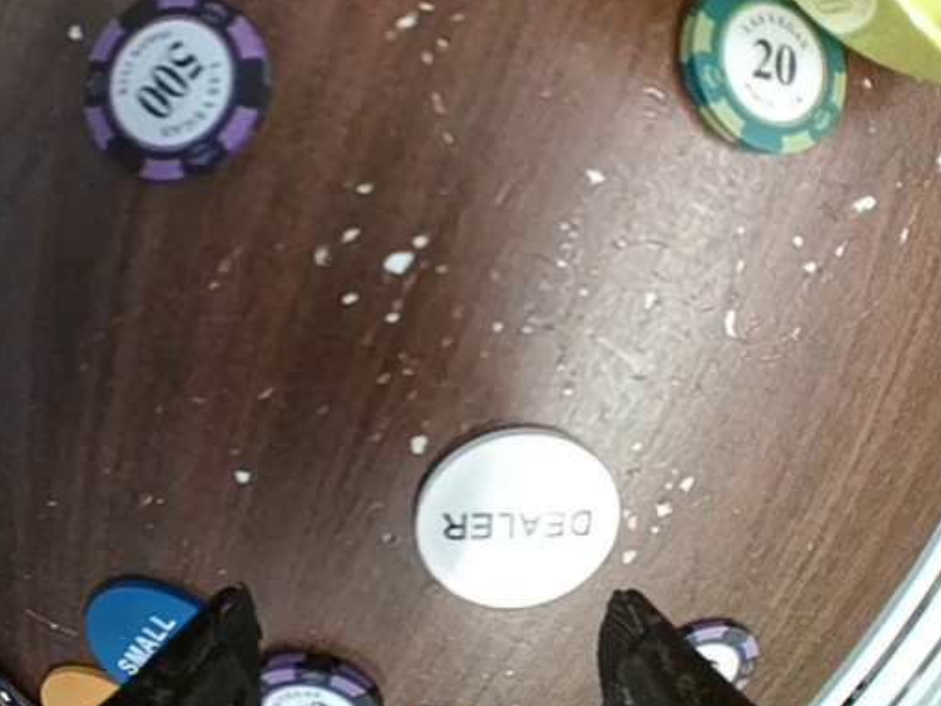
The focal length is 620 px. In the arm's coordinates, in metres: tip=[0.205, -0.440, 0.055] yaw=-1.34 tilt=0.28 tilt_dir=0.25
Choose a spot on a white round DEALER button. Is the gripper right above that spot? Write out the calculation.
White round DEALER button: pixel (519, 510)
Going straight down, the gripper lands at: (429, 511)
Offset right in the image ≈ 0.021 m
Offset up in the image ≈ 0.000 m
Image right, in the arm's axes = (cos(yaw), sin(yaw)) = (cos(-1.34), sin(-1.34)) = (0.229, -0.973)
Image up, in the arm's axes = (-sin(yaw), cos(yaw)) = (0.973, 0.229)
Move = offset right * image right + offset up * image up = 0.021 * (0.229, -0.973) + 0.000 * (0.973, 0.229) = (0.005, -0.020) m
New position = tip + move = (0.205, -0.440) + (0.005, -0.020) = (0.210, -0.460) m
Length of the move = sqrt(0.005^2 + (-0.020)^2) = 0.021 m
Lined up (within 0.02 m)? 0.021 >= 0.02, so no
